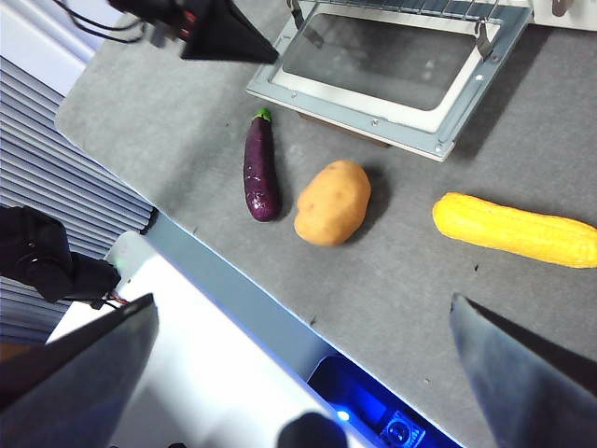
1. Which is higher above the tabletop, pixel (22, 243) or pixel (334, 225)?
pixel (22, 243)
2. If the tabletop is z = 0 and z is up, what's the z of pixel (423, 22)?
around 1.9 cm
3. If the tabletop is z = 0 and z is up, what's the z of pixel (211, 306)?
around 0.0 cm
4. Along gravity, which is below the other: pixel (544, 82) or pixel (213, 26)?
pixel (544, 82)
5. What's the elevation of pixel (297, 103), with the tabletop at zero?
around 3.5 cm
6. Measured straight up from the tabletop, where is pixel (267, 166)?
around 2.3 cm
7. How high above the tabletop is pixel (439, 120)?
around 3.3 cm
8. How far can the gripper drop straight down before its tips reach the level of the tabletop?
around 25.9 cm
